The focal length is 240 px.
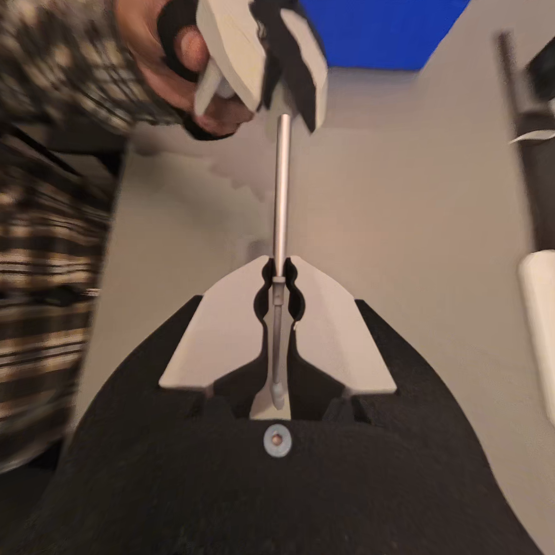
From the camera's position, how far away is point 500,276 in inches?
12.36

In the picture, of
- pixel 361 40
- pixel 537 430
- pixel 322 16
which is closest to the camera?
pixel 537 430

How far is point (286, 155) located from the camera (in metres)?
0.125

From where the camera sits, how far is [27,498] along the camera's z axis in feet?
1.012

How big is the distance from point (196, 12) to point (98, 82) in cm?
17.3

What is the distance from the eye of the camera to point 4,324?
25.8 centimetres

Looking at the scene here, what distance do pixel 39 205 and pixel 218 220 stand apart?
22.9 centimetres

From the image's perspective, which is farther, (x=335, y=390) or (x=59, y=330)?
(x=59, y=330)

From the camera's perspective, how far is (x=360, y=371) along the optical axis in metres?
0.068

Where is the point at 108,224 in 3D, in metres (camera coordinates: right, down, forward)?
(-0.275, -0.087, 0.390)

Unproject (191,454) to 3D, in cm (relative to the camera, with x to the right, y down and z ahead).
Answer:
(-1.7, 3.5, 4.7)

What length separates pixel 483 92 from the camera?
37.5 cm

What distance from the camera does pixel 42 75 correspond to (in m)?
0.241

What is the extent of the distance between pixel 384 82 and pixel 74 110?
1.428 feet

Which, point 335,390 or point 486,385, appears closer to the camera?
point 335,390

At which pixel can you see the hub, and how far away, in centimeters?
(281, 189), 12.4 centimeters

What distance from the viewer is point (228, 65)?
11.1 cm

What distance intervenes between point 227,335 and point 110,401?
0.033 meters
